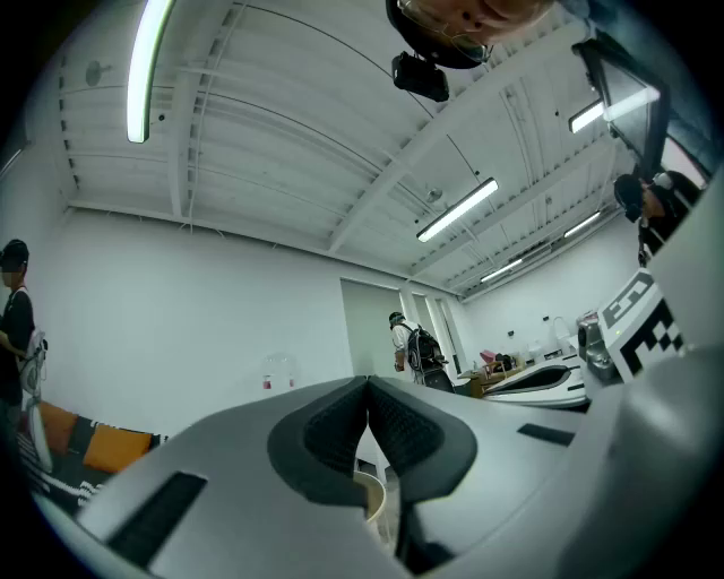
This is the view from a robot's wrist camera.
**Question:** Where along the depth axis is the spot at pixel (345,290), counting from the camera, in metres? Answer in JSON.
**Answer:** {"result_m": 2.617}

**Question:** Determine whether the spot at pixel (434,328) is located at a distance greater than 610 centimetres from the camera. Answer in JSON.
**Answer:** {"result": false}

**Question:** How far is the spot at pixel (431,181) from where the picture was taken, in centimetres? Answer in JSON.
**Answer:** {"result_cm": 179.6}

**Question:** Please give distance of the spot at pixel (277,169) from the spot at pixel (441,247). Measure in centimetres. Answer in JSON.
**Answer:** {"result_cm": 291.9}

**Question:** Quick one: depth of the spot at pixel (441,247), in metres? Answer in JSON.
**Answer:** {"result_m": 3.081}

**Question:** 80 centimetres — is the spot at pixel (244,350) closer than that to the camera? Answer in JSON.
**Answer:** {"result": false}

